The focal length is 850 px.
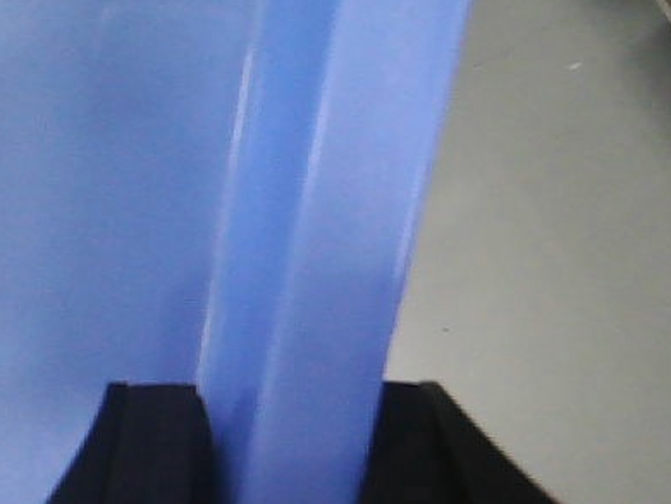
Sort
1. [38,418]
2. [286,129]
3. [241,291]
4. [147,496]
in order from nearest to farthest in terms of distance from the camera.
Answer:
[147,496]
[286,129]
[241,291]
[38,418]

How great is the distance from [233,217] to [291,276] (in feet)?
0.243

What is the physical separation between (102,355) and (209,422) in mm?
69

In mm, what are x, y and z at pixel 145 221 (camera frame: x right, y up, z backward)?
(-38, 6, -167)

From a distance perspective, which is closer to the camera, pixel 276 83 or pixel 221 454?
pixel 221 454

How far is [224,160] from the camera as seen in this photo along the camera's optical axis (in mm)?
171

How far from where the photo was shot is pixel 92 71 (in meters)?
0.155

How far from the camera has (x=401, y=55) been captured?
94 millimetres

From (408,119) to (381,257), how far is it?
0.63 inches

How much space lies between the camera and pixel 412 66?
95 millimetres

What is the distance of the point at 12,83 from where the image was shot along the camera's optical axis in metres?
0.152

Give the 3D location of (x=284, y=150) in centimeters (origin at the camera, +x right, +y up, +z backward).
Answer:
(-0.7, 1.4, -11.2)

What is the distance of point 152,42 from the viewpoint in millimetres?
163

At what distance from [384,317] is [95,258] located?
0.084 metres

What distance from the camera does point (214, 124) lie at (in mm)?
171

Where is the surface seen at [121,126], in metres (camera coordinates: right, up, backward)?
(-0.041, 0.024, -0.160)

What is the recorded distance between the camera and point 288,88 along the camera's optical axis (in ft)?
0.382

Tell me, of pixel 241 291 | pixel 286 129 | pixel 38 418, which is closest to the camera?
pixel 286 129

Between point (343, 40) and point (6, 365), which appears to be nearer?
point (343, 40)

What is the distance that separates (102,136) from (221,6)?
0.122 ft

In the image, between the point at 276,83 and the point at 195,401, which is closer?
the point at 195,401

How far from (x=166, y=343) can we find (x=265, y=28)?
6.8 cm

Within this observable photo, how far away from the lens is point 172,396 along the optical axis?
10.6cm
